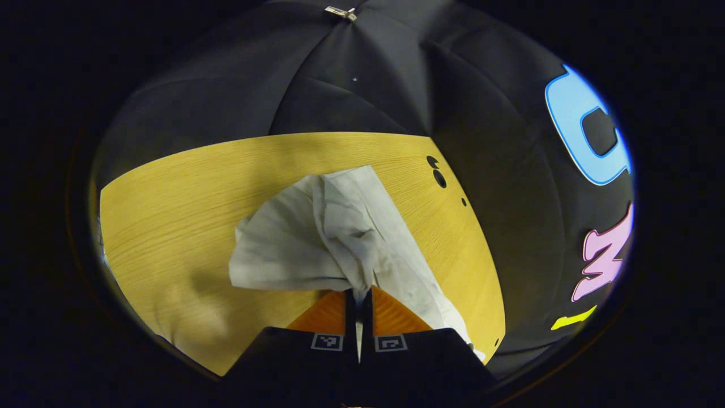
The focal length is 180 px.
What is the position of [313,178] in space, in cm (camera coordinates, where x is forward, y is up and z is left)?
(18.6, 3.5, 5.2)

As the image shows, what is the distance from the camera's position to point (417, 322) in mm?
79

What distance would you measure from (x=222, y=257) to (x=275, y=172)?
4.48 inches

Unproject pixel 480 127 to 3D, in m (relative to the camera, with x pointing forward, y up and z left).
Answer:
(0.323, 0.213, -0.278)

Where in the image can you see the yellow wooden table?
[170,215]

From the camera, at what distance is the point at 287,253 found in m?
0.146

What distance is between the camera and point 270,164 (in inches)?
7.00

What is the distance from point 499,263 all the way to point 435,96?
587 millimetres

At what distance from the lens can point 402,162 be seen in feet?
1.115

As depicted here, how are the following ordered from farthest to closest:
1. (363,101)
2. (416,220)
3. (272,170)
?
(363,101) > (416,220) > (272,170)

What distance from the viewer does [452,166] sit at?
0.457 metres

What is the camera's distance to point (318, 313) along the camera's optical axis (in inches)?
3.46

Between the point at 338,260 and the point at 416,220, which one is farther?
the point at 416,220

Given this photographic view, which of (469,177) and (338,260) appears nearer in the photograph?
(338,260)

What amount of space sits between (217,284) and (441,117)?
0.561 meters

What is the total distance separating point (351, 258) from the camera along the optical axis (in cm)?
15.8

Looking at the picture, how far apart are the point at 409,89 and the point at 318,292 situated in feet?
1.649

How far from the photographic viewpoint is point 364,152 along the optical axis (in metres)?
0.282

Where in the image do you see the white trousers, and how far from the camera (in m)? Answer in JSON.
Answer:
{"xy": [340, 238], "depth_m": 0.166}
